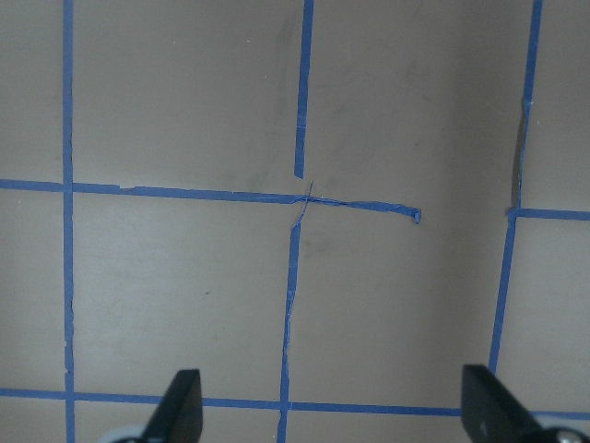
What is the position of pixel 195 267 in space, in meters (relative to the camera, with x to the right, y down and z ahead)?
(-0.110, 0.048, 0.469)

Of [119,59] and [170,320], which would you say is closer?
[119,59]

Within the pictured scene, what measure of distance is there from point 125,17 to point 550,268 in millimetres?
527

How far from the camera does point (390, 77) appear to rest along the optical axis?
1.462 feet

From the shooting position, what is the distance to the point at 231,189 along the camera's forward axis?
0.46m

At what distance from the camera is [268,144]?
453 millimetres

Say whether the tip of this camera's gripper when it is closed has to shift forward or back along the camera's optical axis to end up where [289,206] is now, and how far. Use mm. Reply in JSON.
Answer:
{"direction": "forward", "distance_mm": 302}

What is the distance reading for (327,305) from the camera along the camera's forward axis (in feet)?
1.57

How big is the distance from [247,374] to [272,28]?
0.38 meters

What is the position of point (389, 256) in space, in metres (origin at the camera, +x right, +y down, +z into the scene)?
(0.103, 0.036, 0.472)

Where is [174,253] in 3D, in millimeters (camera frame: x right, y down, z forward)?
(-132, 33, 466)

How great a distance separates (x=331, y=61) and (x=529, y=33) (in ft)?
0.68

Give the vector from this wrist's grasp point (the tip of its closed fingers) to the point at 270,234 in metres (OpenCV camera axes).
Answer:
(-0.040, -0.045, 0.306)

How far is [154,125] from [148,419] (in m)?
0.33

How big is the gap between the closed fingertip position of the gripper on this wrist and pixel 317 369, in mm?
346

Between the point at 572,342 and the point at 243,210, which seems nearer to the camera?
the point at 243,210

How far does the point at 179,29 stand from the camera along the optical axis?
435mm

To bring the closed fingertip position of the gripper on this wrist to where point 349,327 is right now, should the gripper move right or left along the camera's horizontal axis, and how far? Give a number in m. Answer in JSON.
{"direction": "right", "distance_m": 0.048}

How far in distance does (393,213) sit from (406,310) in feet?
0.36

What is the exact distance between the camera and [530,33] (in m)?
0.44

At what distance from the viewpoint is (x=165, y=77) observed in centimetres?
44.1

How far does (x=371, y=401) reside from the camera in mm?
495

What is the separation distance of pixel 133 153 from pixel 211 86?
0.11 metres

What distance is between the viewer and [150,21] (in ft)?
1.42
